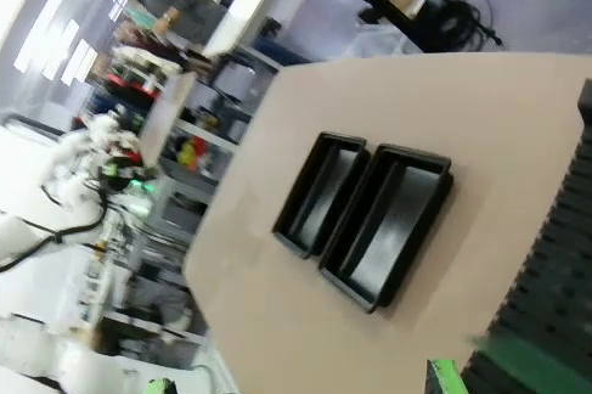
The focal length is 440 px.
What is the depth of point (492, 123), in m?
0.456
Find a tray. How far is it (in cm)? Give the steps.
Location: (404, 189)
Edges: (349, 295), (422, 152)
Size in pixels = sqrt((422 - 349)^2 + (295 - 152)^2) = 161 px
True size: about 19.0 cm
Distance from the camera = focal length * true size / size in pixels = 440 * 19.0 / 161 = 51.9 cm
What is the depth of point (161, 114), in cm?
261.9
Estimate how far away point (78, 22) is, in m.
4.737
